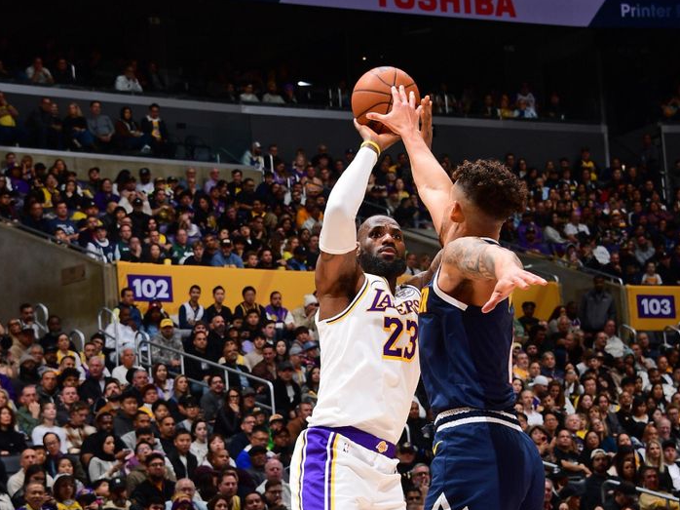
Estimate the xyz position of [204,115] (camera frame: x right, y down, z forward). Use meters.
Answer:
(-2.65, -2.72, 23.71)

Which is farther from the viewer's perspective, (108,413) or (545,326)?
(545,326)

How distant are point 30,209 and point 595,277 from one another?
9.59m

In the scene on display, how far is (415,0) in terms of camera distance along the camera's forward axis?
25.4 m

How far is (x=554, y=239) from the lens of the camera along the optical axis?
21909 millimetres

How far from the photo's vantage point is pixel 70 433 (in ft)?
39.0

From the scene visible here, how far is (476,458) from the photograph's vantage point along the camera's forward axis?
4.75 m

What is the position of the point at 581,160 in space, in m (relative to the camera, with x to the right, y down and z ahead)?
(5.17, -2.03, 25.98)

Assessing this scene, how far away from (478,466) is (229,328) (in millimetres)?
10750

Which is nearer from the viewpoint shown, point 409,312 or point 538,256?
point 409,312

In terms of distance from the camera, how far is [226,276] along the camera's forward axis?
17.6 metres

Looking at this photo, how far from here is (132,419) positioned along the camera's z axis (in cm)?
1229

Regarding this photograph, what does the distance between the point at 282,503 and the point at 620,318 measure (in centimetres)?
1136

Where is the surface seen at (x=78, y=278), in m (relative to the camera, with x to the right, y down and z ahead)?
(-3.65, 0.33, 17.00)

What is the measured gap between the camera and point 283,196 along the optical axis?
785 inches

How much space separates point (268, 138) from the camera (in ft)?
81.2

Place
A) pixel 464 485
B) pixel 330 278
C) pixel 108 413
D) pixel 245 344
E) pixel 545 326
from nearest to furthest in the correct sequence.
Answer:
1. pixel 464 485
2. pixel 330 278
3. pixel 108 413
4. pixel 245 344
5. pixel 545 326

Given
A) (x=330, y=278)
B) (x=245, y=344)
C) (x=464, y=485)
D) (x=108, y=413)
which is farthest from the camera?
(x=245, y=344)

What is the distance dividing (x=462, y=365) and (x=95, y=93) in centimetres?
1875

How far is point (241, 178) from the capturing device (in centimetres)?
2103

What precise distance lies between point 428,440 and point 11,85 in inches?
459

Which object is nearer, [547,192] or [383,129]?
[383,129]

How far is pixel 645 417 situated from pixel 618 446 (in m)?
1.45
